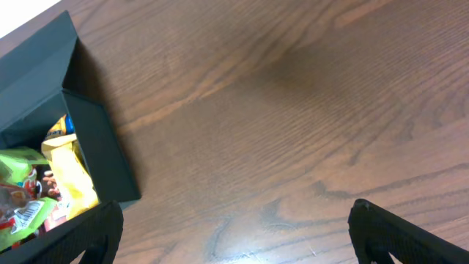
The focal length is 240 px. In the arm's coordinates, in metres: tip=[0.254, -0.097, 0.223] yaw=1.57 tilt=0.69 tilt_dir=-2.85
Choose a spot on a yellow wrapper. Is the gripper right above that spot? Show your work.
Yellow wrapper: pixel (59, 147)
Spot straight below the gripper: (274, 195)
Error right in the image ≈ -0.282 m
Error up in the image ≈ 0.061 m
Image right, in the arm's axes = (cos(yaw), sin(yaw)) = (cos(1.57), sin(1.57)) = (0.001, 1.000)
Image up, in the arm's axes = (-sin(yaw), cos(yaw)) = (-1.000, 0.001)
Move = error right × image right + error up × image up = -0.282 × (0.001, 1.000) + 0.061 × (-1.000, 0.001) = (-0.061, -0.282) m
New position = tip + move = (0.254, -0.097) + (-0.061, -0.282) = (0.193, -0.379) m
Distance to move = √((-0.061)² + (-0.282)²) = 0.289 m
Lined up (within 0.02 m)? 0.289 ≥ 0.02, so no
